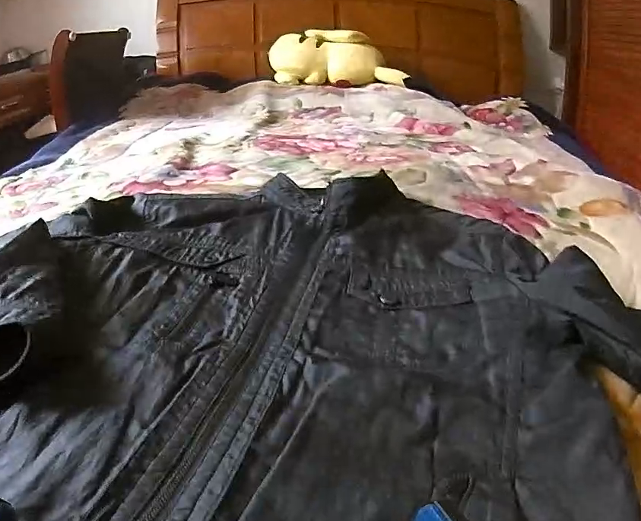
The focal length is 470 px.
Along the camera's viewing axis, the spot at pixel (358, 145) is one hundred two centimetres out.
In this photo, of the yellow plush toy at (328, 56) and the floral quilt at (464, 155), the one closer to the camera is the floral quilt.
In this photo, of the dark zip-up jacket at (335, 368) and the wooden headboard at (335, 11), the more distant one is the wooden headboard.
Checking the spot at pixel (147, 198) against the spot at pixel (296, 378), the one with less depth is the spot at pixel (296, 378).
In this image, the depth of the spot at pixel (106, 340) is roughly thirty-four centimetres.
Measured from the camera, the spot at pixel (242, 33) is one hundred seventy-one centimetres away.
